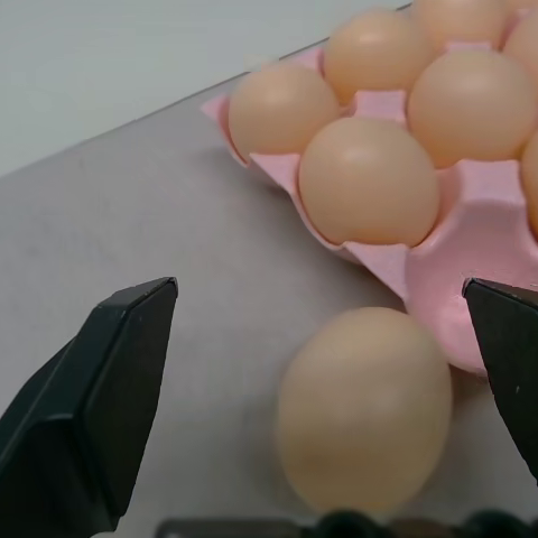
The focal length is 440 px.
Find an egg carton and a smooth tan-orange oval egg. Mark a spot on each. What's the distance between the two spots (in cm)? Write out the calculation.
Egg carton: pixel (482, 238), depth ≈ 12.2 cm
Smooth tan-orange oval egg: pixel (367, 176), depth ≈ 11.2 cm
Offset across the image ≈ 3.7 cm
Depth offset = 12.2 − 11.2 = 1.0 cm
Straight-line distance = √(offset across the image² + depth offset²) = √(3.7² + 1.0²) = 3.8 cm
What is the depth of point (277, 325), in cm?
12.6
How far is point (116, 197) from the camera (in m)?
0.153
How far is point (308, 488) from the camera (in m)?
0.091
